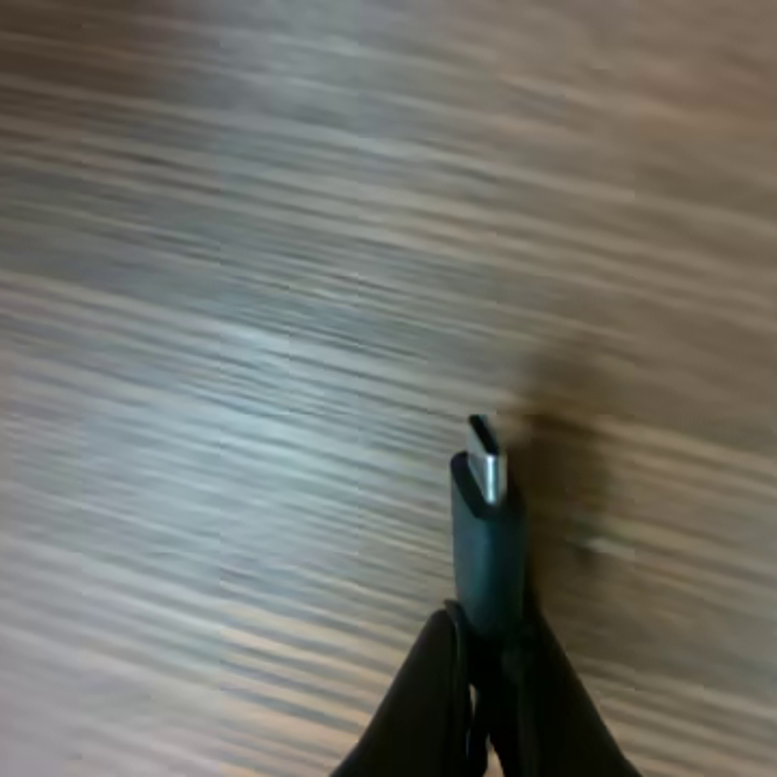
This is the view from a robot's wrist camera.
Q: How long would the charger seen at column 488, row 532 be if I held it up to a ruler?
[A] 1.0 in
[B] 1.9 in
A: A
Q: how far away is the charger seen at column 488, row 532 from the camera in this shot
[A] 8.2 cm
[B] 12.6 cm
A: A
